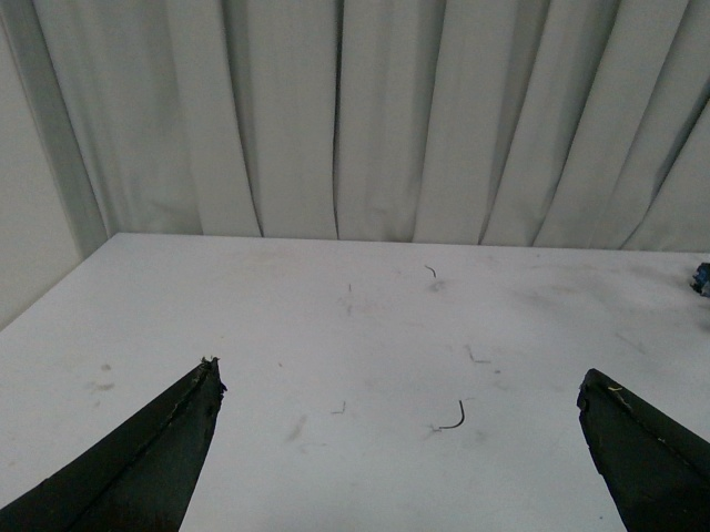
the thin curved black scrap seen at x=453, y=419 forward offset from the fingertips along the gripper's axis ... 21 centimetres
the thin curved black scrap seen at x=453, y=419 lateral offset relative to the gripper ... 8 centimetres to the right
tool-frame up/down offset to the thin curved black scrap seen at x=453, y=419 ... 26 centimetres down
